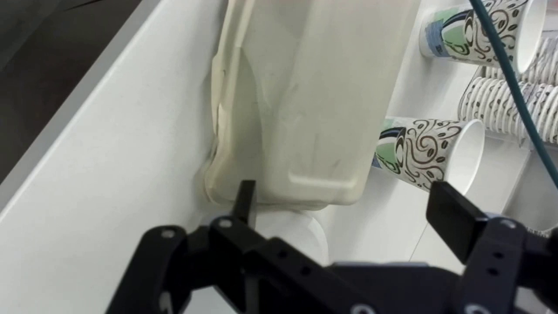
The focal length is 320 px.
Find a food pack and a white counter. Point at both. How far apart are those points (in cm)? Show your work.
Food pack: at (327, 109), depth ≈ 20.9 cm
White counter: at (109, 175), depth ≈ 20.1 cm
Gap in the image plane ≈ 14.4 cm
Depth gap = 20.9 − 20.1 = 0.8 cm
Distance = √(gap in the image plane² + depth gap²) = √(14.4² + 0.8²) = 14.4 cm
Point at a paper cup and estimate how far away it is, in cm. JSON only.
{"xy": [427, 152], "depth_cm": 30.5}
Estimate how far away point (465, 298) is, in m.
0.072
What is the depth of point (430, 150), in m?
0.303
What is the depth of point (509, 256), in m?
0.090
